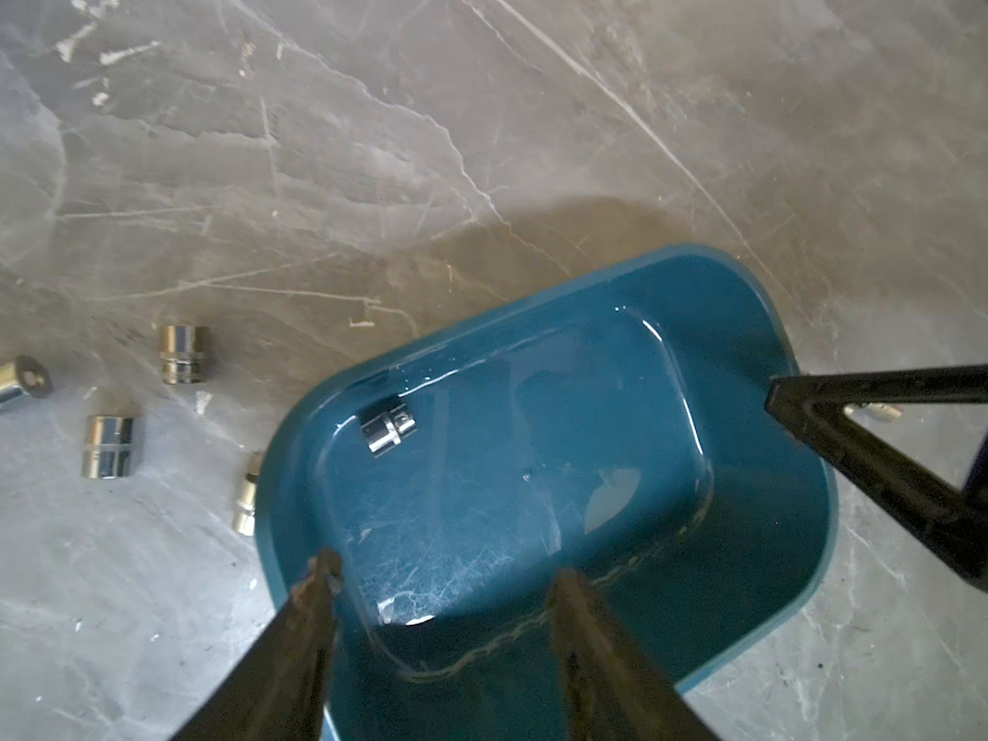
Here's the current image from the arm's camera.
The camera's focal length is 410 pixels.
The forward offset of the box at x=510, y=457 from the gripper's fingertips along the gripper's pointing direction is 117 mm.
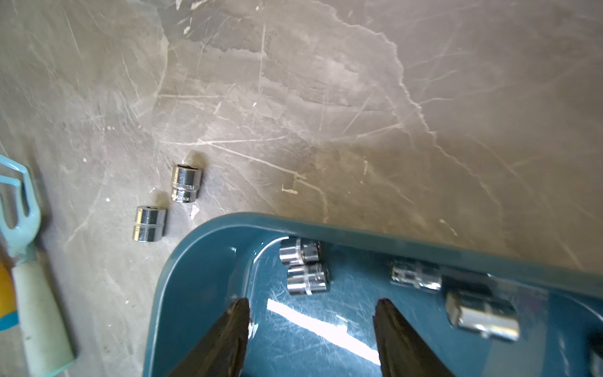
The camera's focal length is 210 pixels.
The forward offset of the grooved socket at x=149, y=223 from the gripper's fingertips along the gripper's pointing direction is 76 mm.
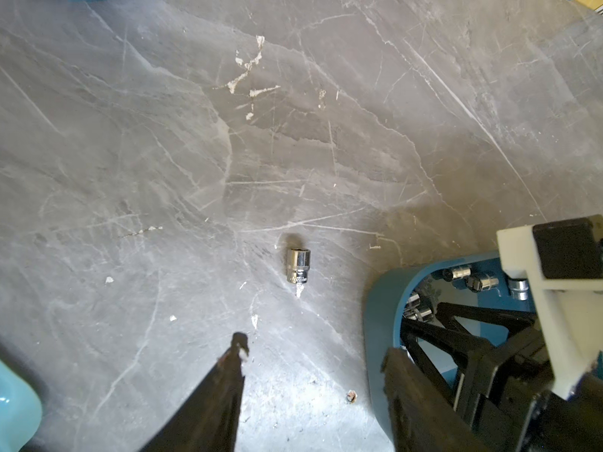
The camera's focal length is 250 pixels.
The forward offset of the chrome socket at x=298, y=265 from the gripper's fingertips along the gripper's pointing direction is 105 mm.
